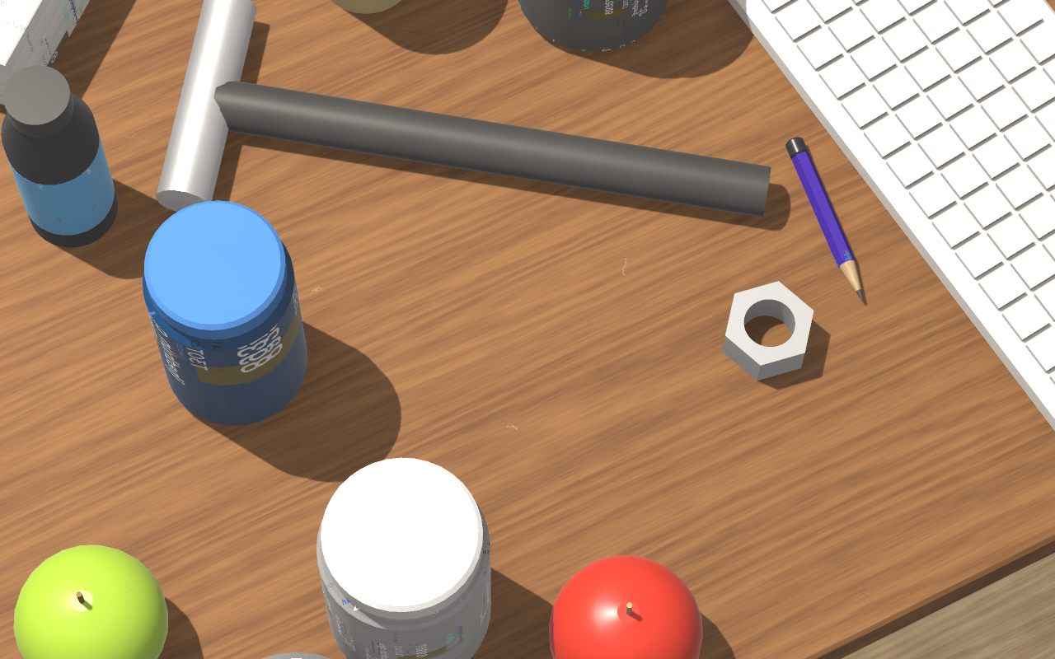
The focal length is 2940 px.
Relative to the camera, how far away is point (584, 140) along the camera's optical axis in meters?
1.43

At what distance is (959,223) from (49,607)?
1.540ft

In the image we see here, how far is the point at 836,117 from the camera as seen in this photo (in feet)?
4.73

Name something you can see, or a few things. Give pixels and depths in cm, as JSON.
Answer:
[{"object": "hammer", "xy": [414, 136], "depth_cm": 142.5}]

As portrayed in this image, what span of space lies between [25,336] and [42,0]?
0.16 meters

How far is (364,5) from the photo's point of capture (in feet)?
4.81

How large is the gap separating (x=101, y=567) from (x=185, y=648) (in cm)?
7.0

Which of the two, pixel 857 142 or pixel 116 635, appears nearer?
pixel 116 635

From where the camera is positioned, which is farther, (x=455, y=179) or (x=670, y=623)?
(x=455, y=179)

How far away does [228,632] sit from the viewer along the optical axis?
135.6 cm

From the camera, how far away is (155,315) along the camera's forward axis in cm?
130.4

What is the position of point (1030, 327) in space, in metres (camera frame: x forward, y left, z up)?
(1.397, -0.239, 0.001)

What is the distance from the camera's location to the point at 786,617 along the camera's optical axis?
1.36m

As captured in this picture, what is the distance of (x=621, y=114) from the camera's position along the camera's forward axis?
4.780ft

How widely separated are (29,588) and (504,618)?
218mm

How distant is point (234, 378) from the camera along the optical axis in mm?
1331

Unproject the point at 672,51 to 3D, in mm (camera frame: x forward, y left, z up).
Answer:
(1470, -72, 139)
